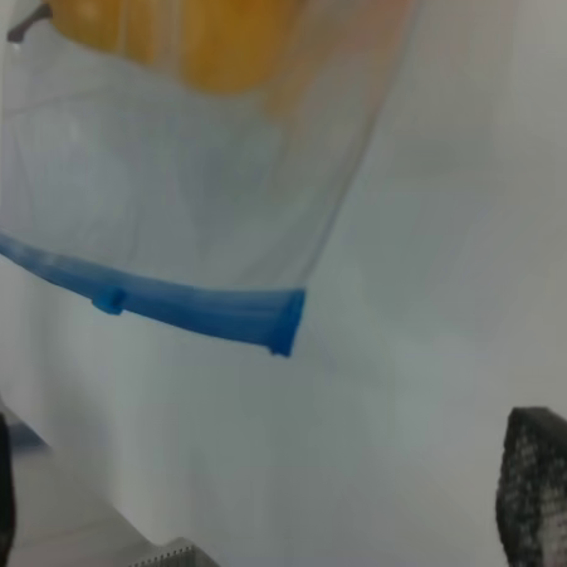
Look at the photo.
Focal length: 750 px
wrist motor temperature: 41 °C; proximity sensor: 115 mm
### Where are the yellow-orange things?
They are inside the clear plastic bag with the blue strip.

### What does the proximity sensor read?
The proximity sensor reads 115 mm.

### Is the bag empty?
No, the bag has something in it.

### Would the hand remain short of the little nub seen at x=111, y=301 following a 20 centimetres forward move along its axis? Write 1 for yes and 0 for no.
0

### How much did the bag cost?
I can't tell the bag's price from a photo.

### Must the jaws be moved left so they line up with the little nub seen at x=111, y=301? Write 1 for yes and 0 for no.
1

